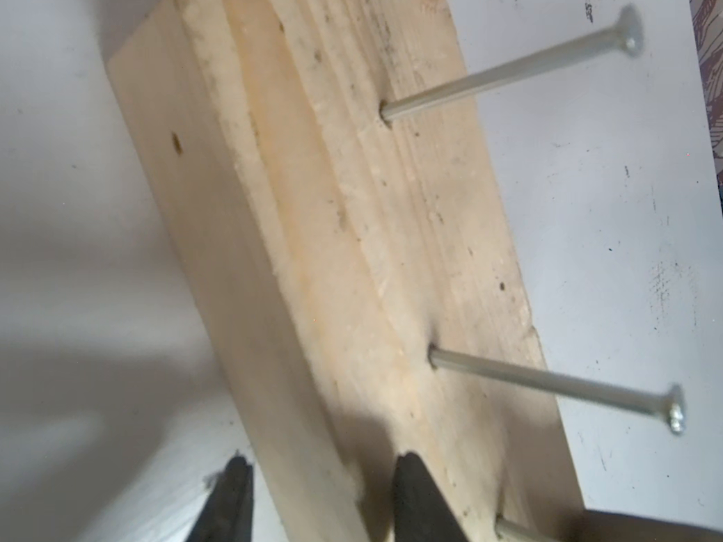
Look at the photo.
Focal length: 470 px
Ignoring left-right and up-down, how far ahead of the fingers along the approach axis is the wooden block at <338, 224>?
I'd say 0.8in.
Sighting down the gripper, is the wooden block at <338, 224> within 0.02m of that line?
no
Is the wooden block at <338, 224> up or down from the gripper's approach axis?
Move the gripper up.
